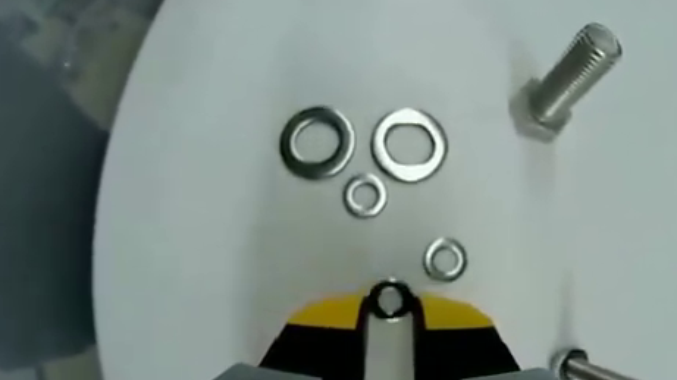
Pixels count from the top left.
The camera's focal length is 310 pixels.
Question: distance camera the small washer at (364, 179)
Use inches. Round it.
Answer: 5 in

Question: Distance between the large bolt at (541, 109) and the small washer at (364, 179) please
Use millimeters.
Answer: 87 mm

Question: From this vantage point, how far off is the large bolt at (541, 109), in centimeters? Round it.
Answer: 13 cm

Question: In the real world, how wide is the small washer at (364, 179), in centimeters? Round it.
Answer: 2 cm

